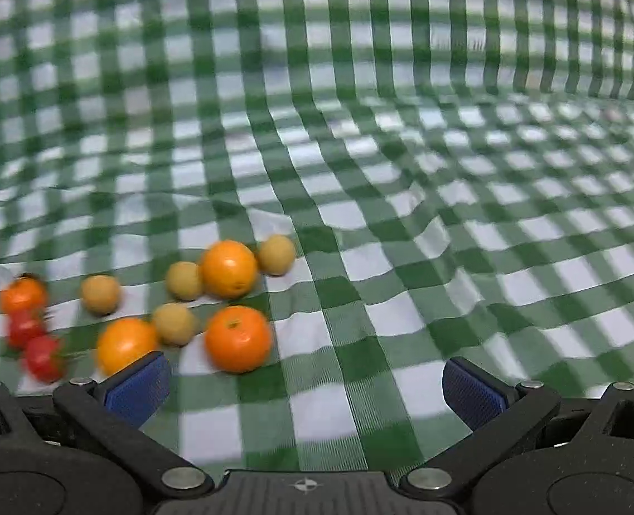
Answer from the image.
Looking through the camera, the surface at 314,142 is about forty-five centimetres away.
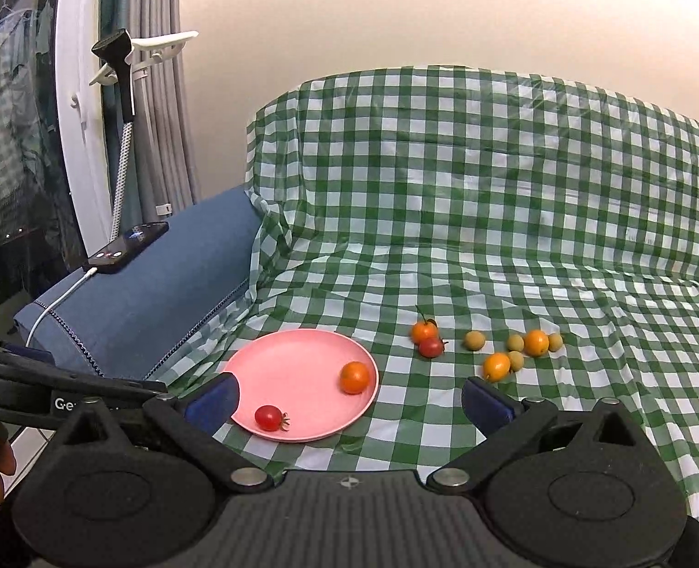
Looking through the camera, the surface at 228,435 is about thirty-four centimetres away.
